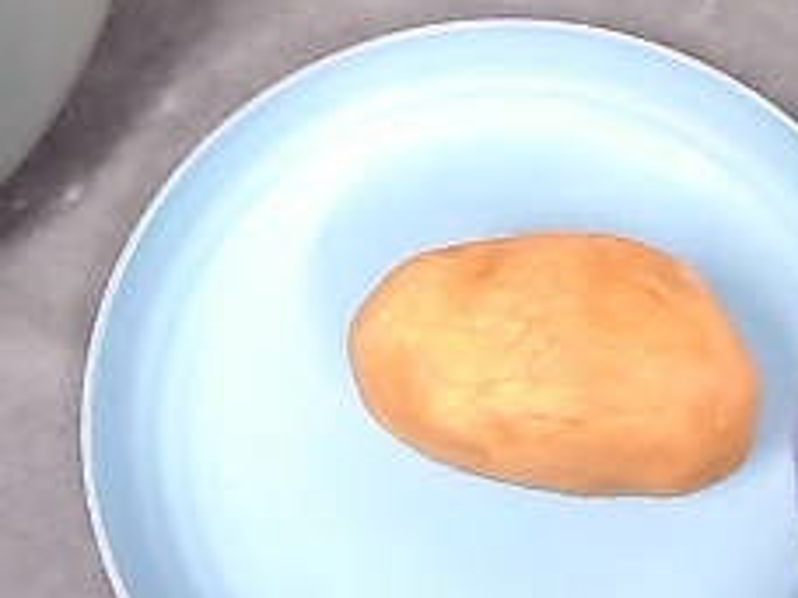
The orange-brown potato, length end to end?
a) 8.7 centimetres
b) 17.5 centimetres
a
